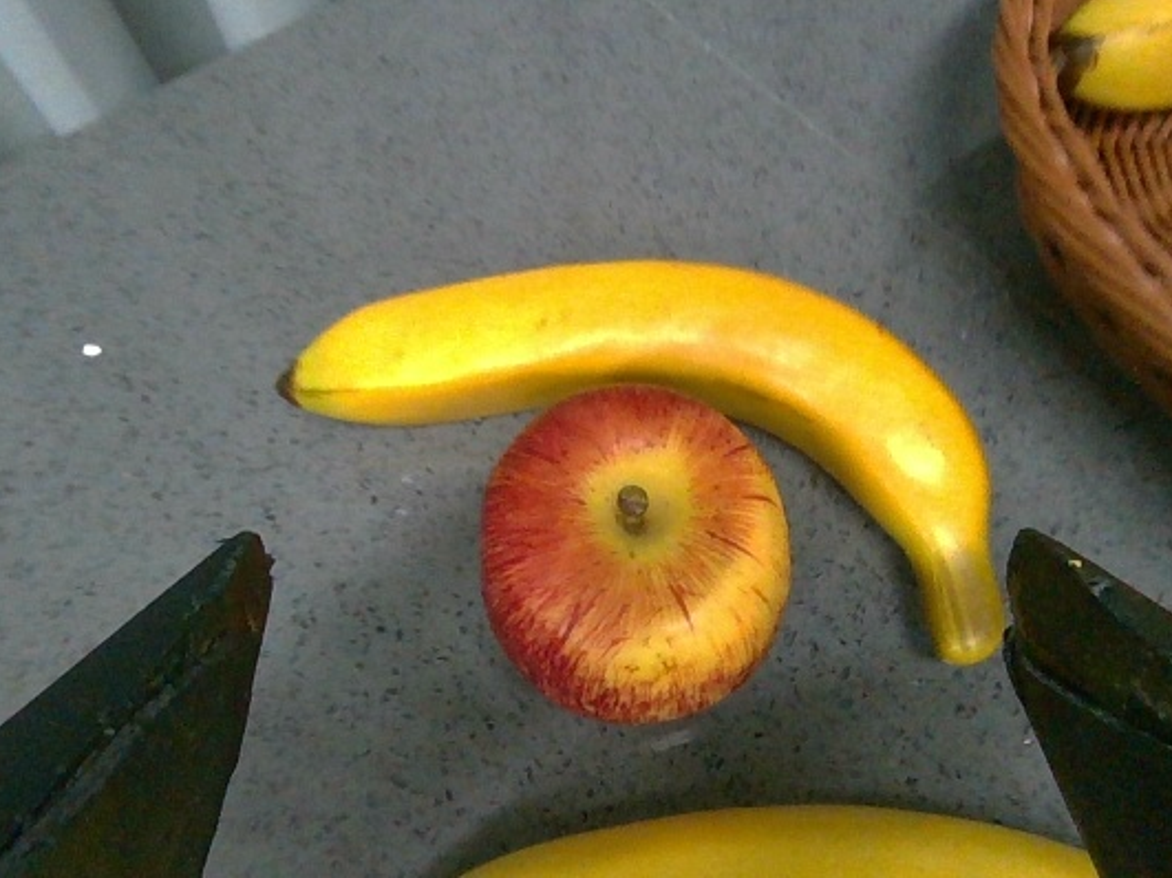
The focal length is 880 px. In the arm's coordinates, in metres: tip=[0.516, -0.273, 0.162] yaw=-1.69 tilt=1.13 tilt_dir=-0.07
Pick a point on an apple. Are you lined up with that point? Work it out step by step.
Apple: pixel (634, 557)
Spot straight below the gripper: (619, 717)
Error right in the image ~ 0.004 m
Error up in the image ~ 0.027 m
Image right, in the arm's axes = (cos(yaw), sin(yaw)) = (cos(-1.69), sin(-1.69)) = (-0.119, -0.993)
Image up, in the arm's axes = (-sin(yaw), cos(yaw)) = (0.993, -0.119)
Move = error right * image right + error up * image up = 0.004 * (-0.119, -0.993) + 0.027 * (0.993, -0.119) = (0.026, -0.007) m
Goal = tip + move = (0.516, -0.273) + (0.026, -0.007) = (0.542, -0.280) m
Length of the move = sqrt(0.026**2 + (-0.007)**2) = 0.027 m
Lined up (within 0.02 m)? 0.027 >= 0.02, so no
